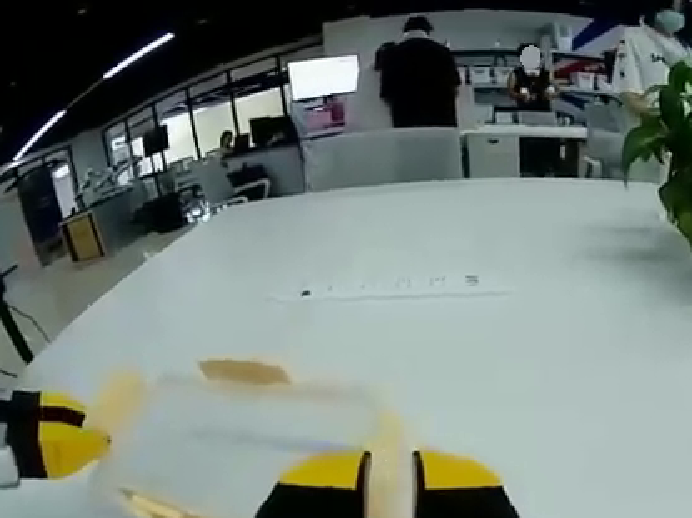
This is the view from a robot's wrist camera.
**Question:** Okay, the container at <242, 437> versus the white power strip at <392, 288>: which one's closer to the camera?
A. the white power strip B. the container
**Answer:** B

**Question:** Give me the depth of the spot at <139, 278>.
A. 655 mm B. 1303 mm
**Answer:** A

**Question:** Which one is deeper in the image, the spot at <499, 80> or the spot at <406, 242>?
A. the spot at <406, 242> B. the spot at <499, 80>
**Answer:** B

**Question:** distance from camera to the spot at <132, 105>?
A. 4373 mm B. 6361 mm
**Answer:** A

**Question:** Which is farther out, the spot at <642, 458> or the spot at <159, 490>?
A. the spot at <159, 490> B. the spot at <642, 458>
**Answer:** A

**Question:** i need the depth for the spot at <634, 282>
A. 173 mm B. 624 mm C. 328 mm D. 91 mm
**Answer:** C

